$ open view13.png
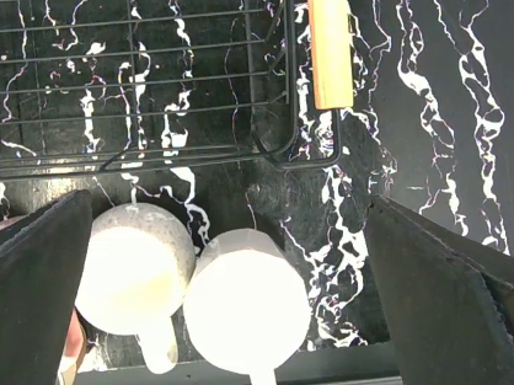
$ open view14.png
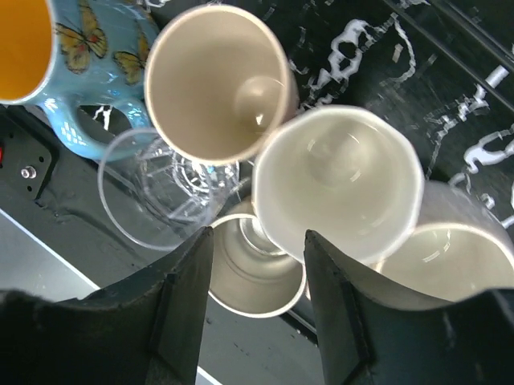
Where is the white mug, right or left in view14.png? right
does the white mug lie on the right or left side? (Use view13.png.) left
